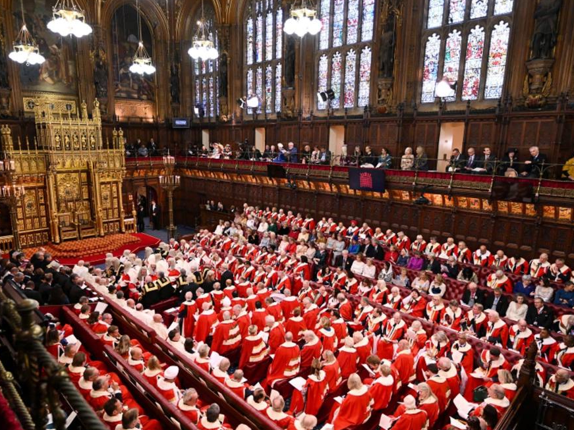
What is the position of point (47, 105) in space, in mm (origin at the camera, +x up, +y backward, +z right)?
(5598, -18989, -12271)

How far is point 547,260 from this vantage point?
42.7 ft

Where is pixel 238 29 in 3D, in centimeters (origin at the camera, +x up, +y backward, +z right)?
(1212, -2517, -325)

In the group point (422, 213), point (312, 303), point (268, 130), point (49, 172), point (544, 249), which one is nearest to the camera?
point (312, 303)

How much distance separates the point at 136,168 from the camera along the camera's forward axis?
2317 centimetres

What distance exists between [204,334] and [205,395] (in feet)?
9.98

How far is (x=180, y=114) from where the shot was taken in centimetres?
2816

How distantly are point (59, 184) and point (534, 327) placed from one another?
21.1 meters

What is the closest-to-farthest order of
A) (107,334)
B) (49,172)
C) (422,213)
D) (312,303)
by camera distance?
1. (107,334)
2. (312,303)
3. (422,213)
4. (49,172)

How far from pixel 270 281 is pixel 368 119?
1017cm

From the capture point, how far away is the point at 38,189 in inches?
757

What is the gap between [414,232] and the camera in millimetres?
16025

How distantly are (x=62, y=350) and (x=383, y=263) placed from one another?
990 centimetres

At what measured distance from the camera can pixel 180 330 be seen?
1021 cm

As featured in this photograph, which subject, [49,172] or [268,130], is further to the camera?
[268,130]

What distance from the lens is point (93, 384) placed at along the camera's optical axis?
5435 millimetres

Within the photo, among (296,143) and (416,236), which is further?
(296,143)

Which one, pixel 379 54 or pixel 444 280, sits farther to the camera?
pixel 379 54

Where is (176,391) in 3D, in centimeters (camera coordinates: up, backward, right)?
(-282, -598, -178)

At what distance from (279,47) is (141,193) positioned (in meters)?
12.7

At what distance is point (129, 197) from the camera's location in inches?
908

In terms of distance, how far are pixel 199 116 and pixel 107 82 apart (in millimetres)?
6401

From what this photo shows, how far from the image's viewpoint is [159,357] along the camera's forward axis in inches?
296
